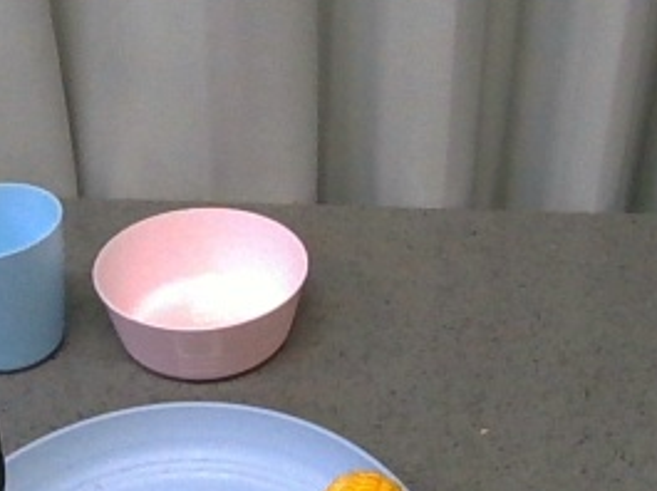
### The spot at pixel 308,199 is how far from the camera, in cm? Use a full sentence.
The distance from the camera to the spot at pixel 308,199 is 71.5 cm.

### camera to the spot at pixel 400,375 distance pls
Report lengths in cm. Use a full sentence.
The spot at pixel 400,375 appears at a camera distance of 54.9 cm.

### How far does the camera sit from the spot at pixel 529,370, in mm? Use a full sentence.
The estimated depth of the spot at pixel 529,370 from the camera is 551 mm.

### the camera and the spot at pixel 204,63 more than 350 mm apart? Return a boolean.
true

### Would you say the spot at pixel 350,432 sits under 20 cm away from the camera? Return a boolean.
false

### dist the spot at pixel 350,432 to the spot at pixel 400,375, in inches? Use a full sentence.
The vector from the spot at pixel 350,432 to the spot at pixel 400,375 has a length of 2.1 in.

